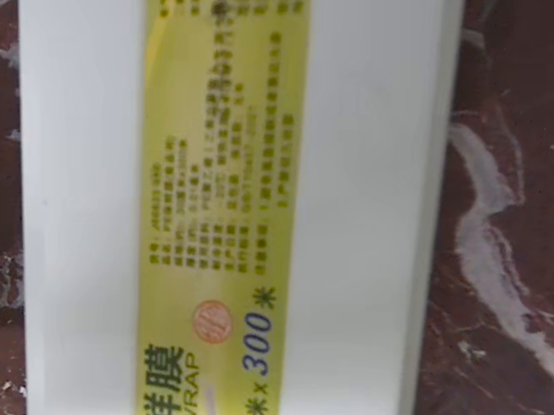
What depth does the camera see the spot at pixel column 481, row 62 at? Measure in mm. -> 187mm.
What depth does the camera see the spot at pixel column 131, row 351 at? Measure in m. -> Roughly 0.113m.
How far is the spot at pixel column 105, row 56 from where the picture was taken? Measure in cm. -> Estimated at 11.4cm.
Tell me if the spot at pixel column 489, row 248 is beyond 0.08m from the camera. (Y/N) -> Y
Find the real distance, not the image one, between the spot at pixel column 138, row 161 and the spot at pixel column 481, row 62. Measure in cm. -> 11.6cm or so.
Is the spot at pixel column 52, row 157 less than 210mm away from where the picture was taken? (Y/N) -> Y
